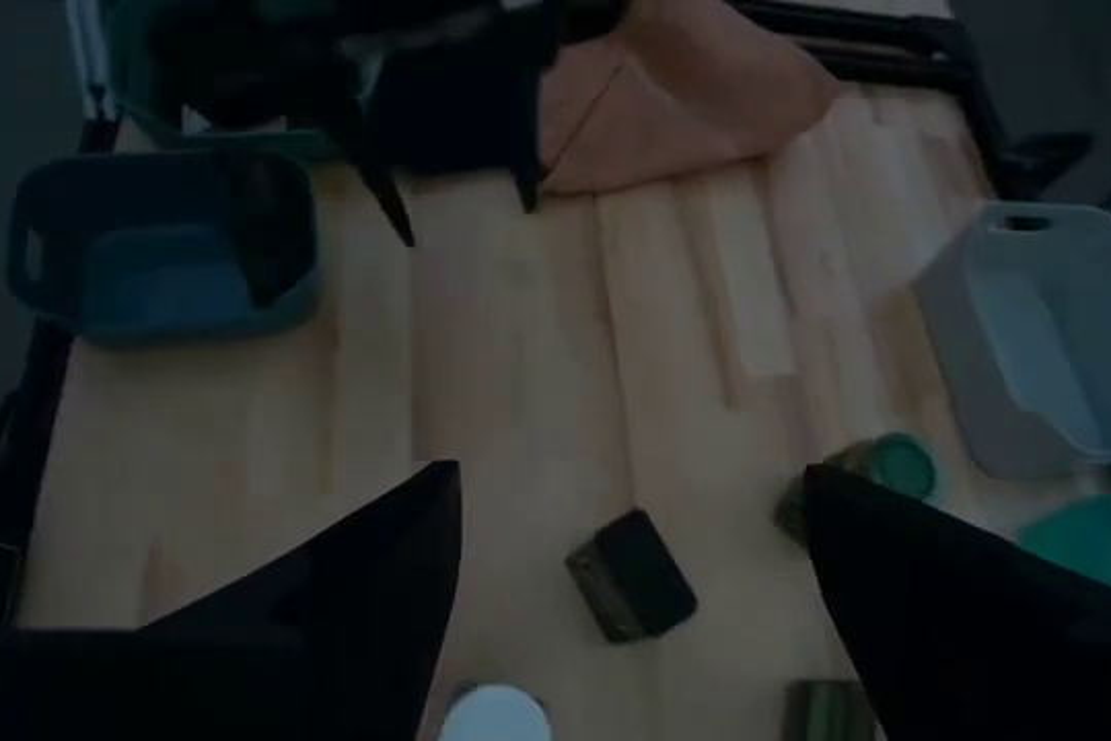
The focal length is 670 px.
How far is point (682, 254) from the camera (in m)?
0.515
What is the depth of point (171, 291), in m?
0.422
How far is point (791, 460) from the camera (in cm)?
46.1
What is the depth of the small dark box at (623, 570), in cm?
31.5
